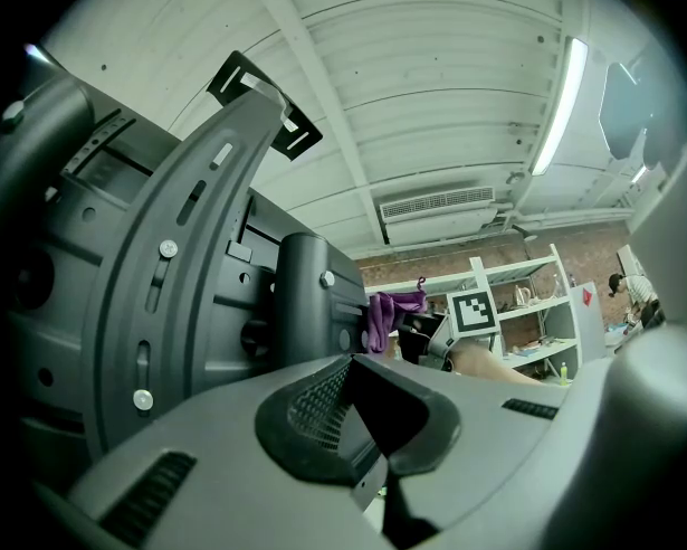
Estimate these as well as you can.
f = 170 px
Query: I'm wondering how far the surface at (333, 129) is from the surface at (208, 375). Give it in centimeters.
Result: That's roughly 139.6 centimeters.
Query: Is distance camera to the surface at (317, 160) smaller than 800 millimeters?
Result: No.
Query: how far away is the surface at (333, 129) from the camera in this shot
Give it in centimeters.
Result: The camera is 96.3 centimeters from the surface at (333, 129).
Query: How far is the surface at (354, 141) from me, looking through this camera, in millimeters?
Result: Roughly 1120 millimeters from the viewpoint.
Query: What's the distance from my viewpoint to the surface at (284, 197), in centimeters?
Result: Its depth is about 174.1 centimeters.
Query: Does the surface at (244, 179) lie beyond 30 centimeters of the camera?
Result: No.
